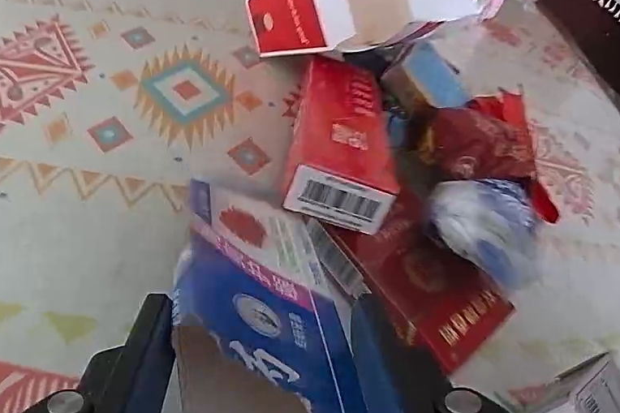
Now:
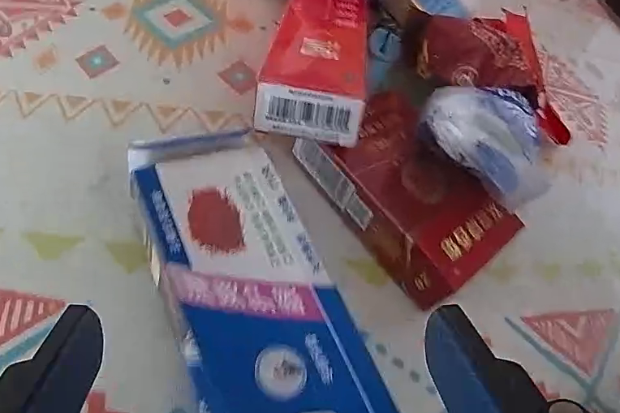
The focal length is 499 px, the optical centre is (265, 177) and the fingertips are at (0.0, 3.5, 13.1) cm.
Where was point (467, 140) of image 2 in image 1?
[471, 238]
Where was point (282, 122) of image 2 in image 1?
[313, 205]
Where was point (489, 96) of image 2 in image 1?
[490, 190]
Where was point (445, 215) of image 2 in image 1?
[443, 302]
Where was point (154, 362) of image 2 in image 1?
out of view
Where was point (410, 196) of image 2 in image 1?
[412, 284]
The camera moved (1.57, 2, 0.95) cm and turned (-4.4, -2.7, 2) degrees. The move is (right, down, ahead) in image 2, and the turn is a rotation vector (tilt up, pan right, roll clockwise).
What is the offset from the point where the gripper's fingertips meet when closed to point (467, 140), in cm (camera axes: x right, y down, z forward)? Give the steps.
Match in image 1: (471, 238)
Lens distortion: too large to triangulate
Estimated depth ≈ 16.5 cm
Right of the camera ≈ 7.1 cm
Down from the camera ≈ -1.3 cm
Offset = (right, down, depth) - fingertips = (7.1, -1.3, 16.5) - (0.0, 3.5, 13.1) = (7.1, -4.8, 3.4) cm
Between the fingers? no
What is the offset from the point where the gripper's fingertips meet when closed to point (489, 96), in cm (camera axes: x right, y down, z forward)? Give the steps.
Match in image 1: (490, 190)
Lens distortion: too large to triangulate
Estimated depth ≈ 18.3 cm
Right of the camera ≈ 9.0 cm
Down from the camera ≈ -3.2 cm
Offset = (right, down, depth) - fingertips = (9.0, -3.2, 18.3) - (0.0, 3.5, 13.1) = (9.0, -6.7, 5.2) cm
Between the fingers? no
